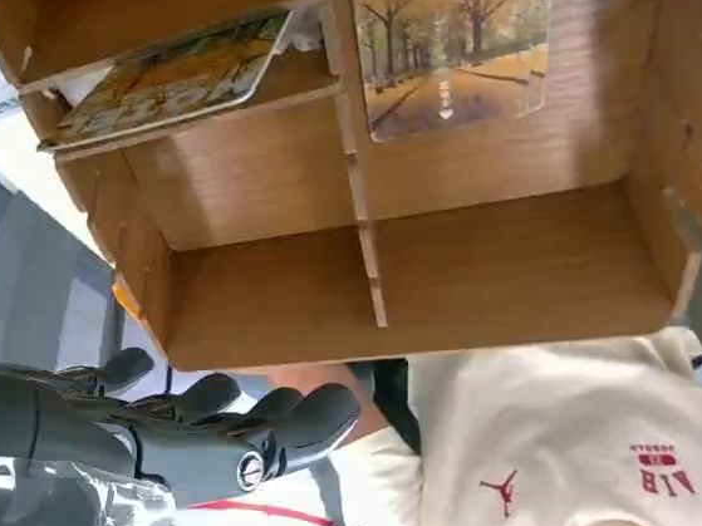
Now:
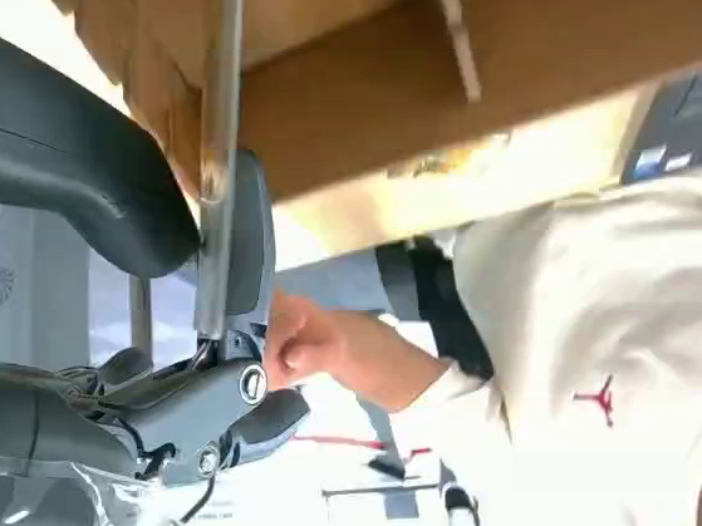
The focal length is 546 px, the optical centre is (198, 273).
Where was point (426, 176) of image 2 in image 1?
hidden
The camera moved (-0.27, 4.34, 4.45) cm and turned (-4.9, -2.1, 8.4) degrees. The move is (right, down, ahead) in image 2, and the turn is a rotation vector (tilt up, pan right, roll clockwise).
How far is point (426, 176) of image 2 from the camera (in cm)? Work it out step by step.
Match in image 1: hidden, so can't triangulate
Estimated depth ~ 46.6 cm
